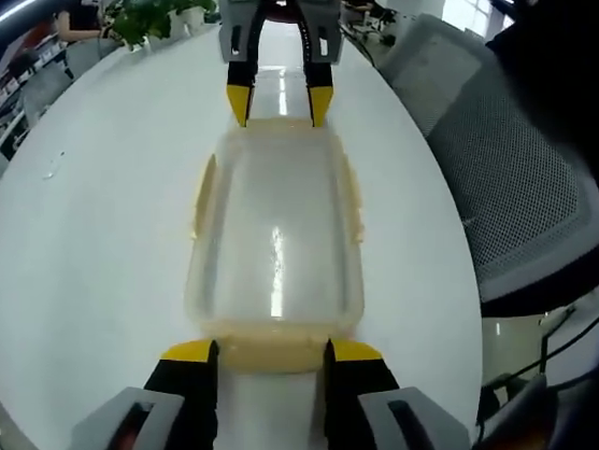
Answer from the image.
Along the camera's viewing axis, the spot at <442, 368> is 5.0 inches out.
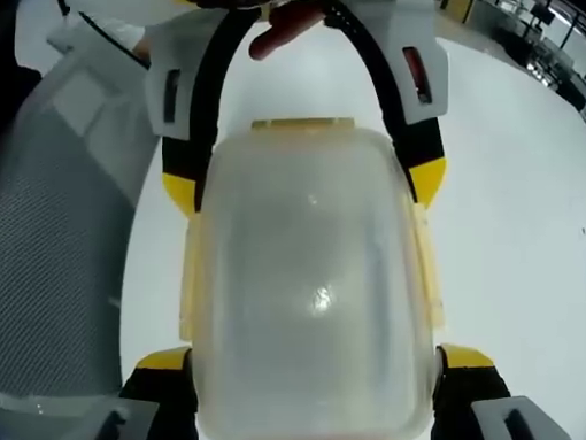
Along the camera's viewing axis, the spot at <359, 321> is 5.0 inches out.
